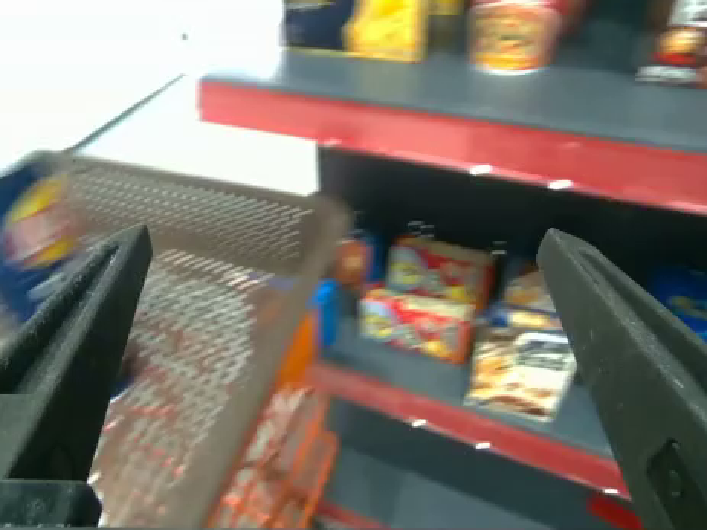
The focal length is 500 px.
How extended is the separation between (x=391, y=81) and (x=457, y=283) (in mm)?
381

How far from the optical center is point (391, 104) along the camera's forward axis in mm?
465

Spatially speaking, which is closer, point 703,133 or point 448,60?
point 703,133

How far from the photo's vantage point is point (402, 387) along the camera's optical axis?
69.6 centimetres

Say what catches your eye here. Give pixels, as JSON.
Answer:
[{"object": "basket", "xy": [199, 252]}]

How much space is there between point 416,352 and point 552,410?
7.57 inches

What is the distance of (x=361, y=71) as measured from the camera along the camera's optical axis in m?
0.520

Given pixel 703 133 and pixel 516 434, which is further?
pixel 516 434

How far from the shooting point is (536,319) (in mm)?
596

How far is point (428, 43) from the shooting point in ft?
1.868

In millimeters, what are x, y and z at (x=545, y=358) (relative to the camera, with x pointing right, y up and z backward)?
(219, -107, -598)

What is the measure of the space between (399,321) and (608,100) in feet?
1.245

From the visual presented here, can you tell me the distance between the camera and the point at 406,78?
50.5 centimetres

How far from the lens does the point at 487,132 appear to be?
1.446 ft

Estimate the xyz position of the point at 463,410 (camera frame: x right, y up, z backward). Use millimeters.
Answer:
(137, -184, -647)

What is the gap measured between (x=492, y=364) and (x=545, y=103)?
12.11 inches

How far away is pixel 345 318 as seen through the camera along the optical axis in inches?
31.05
